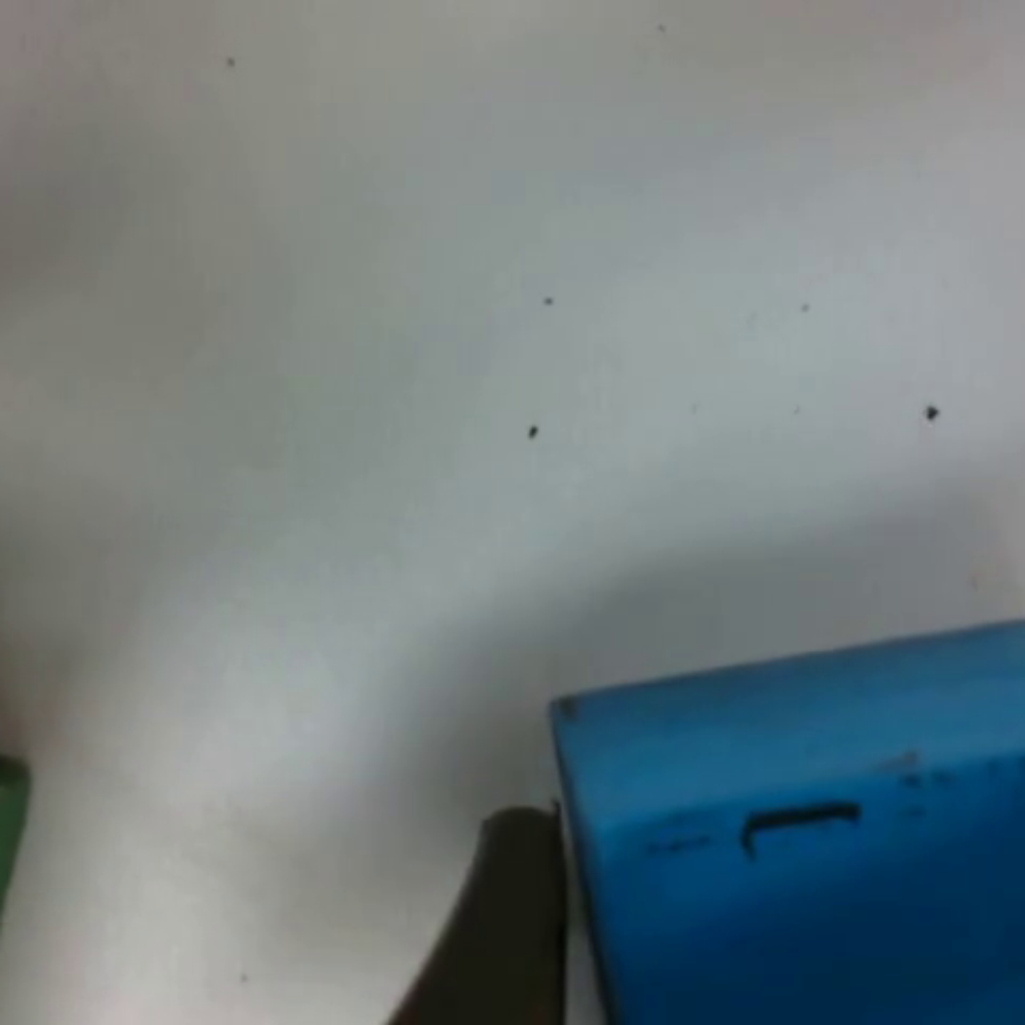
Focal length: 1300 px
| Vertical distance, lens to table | 137 millimetres. |
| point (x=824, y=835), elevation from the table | 51 millimetres. |
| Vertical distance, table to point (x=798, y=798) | 51 millimetres. |
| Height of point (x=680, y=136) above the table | 0 millimetres. |
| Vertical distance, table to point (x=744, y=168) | 0 millimetres. |
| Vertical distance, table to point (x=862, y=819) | 51 millimetres. |
